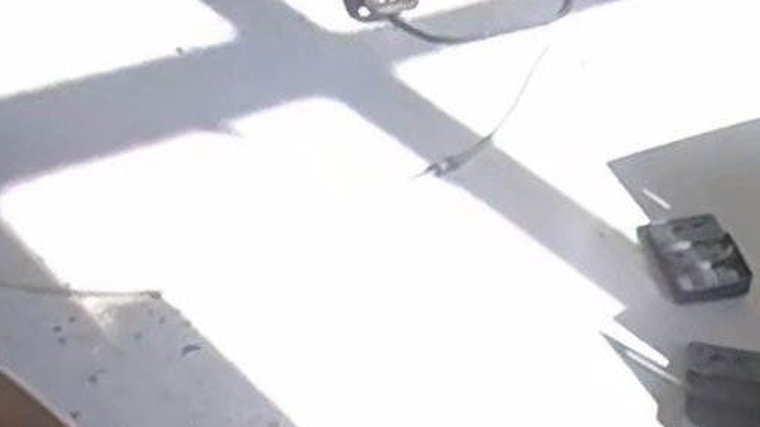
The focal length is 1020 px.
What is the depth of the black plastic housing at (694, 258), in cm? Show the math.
Endpoints: (637, 228), (749, 290)
Physical size: about 15.3 cm
Size in the image = sqrt((749 - 637)^2 + (290 - 228)^2) = 128 px
Depth = focal length * physical size / size in the image = 1020 * 15.3 / 128 = 121.9 cm
